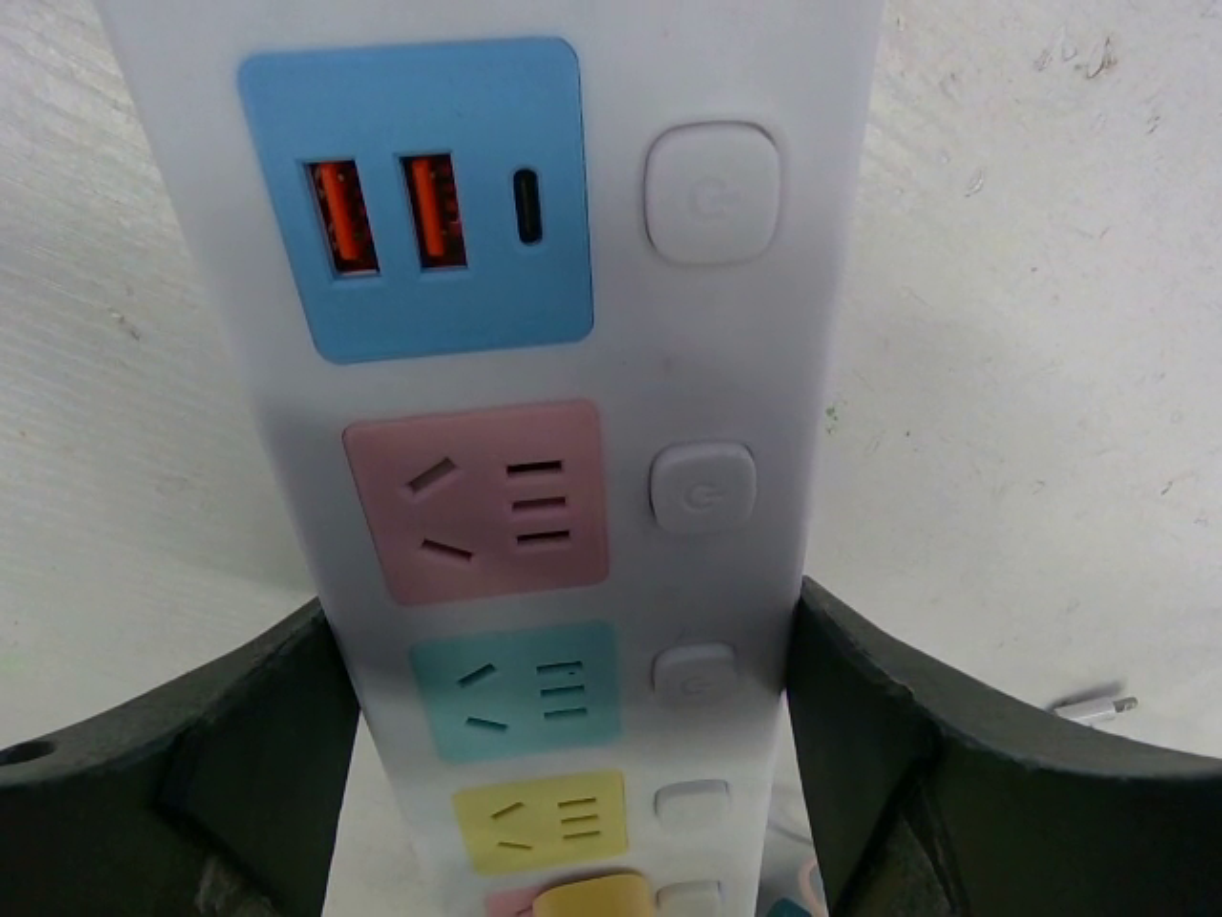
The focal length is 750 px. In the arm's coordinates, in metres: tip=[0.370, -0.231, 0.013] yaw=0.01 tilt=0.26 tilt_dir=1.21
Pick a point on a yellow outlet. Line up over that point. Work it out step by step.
Yellow outlet: at (524, 826)
Going straight down, the gripper lands at: (582, 587)
Error right in the picture: about -0.014 m
Error up in the picture: about -0.041 m
Picture right, in the arm's axes = (cos(yaw), sin(yaw)) = (cos(0.01), sin(0.01)) = (1.000, 0.010)
Picture up, in the arm's axes = (-sin(yaw), cos(yaw)) = (-0.010, 1.000)
Move = error right * picture right + error up * picture up = -0.014 * (1.000, 0.010) + (-0.041) * (-0.010, 1.000) = (-0.014, -0.041) m
Goal = tip + move = (0.370, -0.231) + (-0.014, -0.041) = (0.356, -0.272) m
Length of the move = sqrt((-0.014)^2 + (-0.041)^2) = 0.043 m
Lined up already (within 0.02 m)? 0.043 >= 0.02, so no
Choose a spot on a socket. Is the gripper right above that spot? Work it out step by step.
Socket: at (485, 505)
Going straight down, the gripper lands at: (582, 587)
Error right in the picture: about -0.014 m
Error up in the picture: about 0.040 m
Picture right, in the arm's axes = (cos(yaw), sin(yaw)) = (cos(0.01), sin(0.01)) = (1.000, 0.010)
Picture up, in the arm's axes = (-sin(yaw), cos(yaw)) = (-0.010, 1.000)
Move = error right * picture right + error up * picture up = -0.014 * (1.000, 0.010) + 0.040 * (-0.010, 1.000) = (-0.014, 0.040) m
Goal = tip + move = (0.370, -0.231) + (-0.014, 0.040) = (0.356, -0.191) m
Length of the move = sqrt((-0.014)^2 + 0.040^2) = 0.042 m
Lined up (within 0.02 m)? 0.042 >= 0.02, so no
